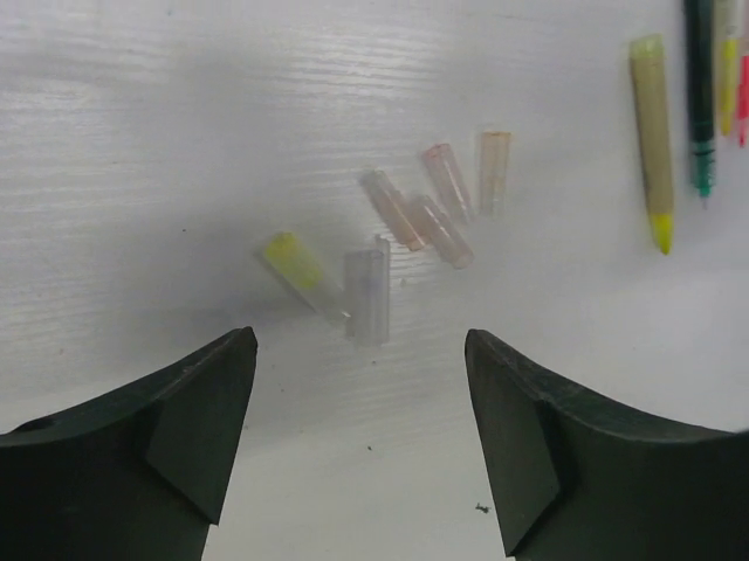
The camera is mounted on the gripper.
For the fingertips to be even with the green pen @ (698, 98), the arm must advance 11.3cm.
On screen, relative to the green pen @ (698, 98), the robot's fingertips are lower.
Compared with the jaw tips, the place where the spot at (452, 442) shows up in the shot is lower.
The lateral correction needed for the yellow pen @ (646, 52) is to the right.
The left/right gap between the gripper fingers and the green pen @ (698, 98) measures 15.1cm right.
